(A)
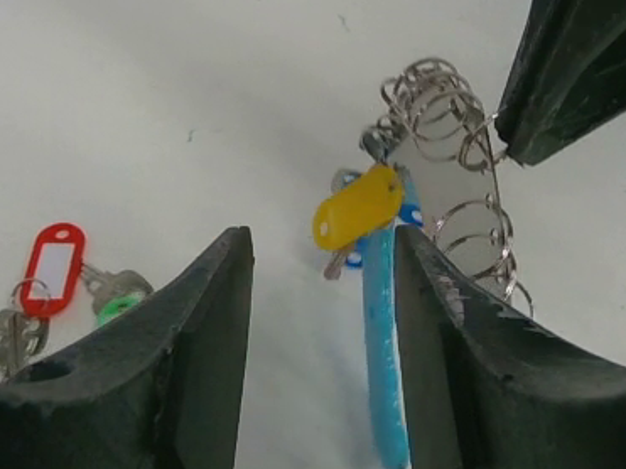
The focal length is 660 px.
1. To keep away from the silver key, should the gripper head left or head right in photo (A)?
Right
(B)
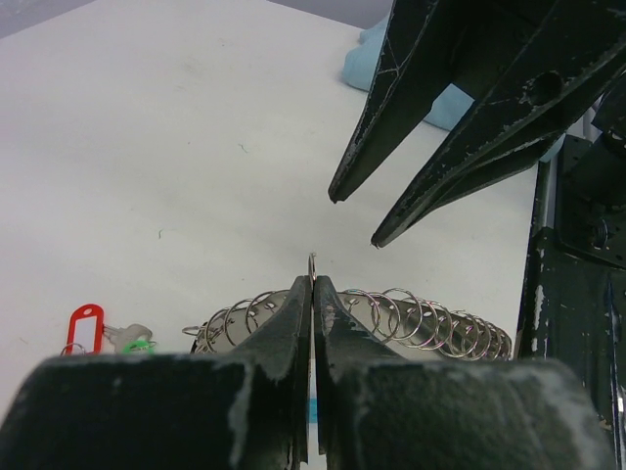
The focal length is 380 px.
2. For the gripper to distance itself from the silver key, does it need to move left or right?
Right
